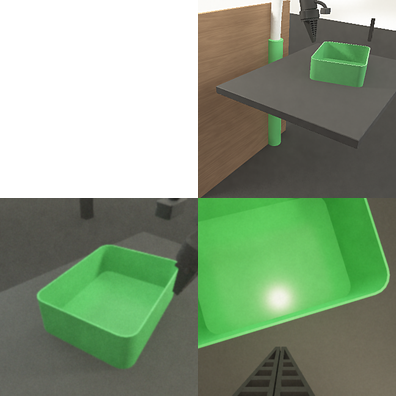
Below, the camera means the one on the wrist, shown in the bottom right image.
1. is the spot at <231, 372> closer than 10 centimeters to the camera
nope
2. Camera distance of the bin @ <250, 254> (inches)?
9.0 inches from the camera.
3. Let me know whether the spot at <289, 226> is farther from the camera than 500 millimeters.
nope
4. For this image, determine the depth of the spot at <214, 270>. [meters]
It's 0.218 meters away.
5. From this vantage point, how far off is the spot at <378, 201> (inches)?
It's 10.8 inches away.
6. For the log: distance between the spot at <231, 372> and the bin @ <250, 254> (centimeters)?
Estimated: 21.9 centimeters.
